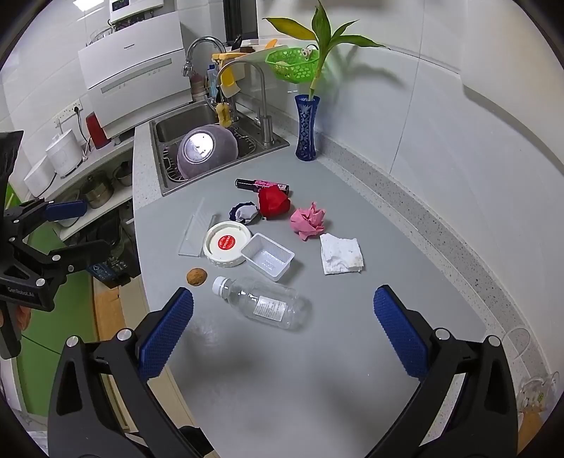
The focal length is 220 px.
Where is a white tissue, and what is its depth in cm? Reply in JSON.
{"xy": [341, 255], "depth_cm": 36.2}
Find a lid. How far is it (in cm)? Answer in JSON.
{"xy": [224, 240], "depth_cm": 40.3}
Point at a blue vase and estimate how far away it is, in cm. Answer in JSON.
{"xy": [306, 107], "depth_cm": 45.2}
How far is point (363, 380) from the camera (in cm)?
24.4
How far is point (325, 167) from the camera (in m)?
0.553
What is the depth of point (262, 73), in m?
0.468
